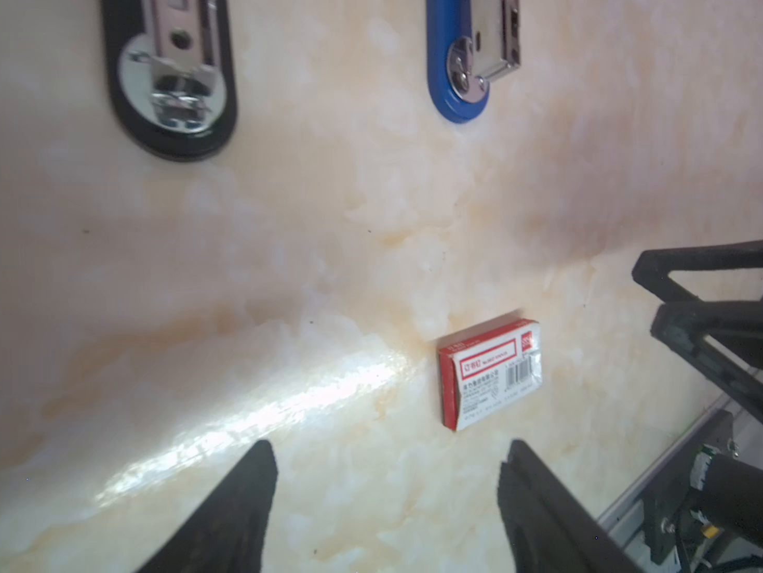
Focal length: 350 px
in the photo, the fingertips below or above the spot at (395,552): Above.
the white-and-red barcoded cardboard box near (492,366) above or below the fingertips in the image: Above.
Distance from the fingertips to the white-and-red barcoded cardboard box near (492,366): 11.2 centimetres.
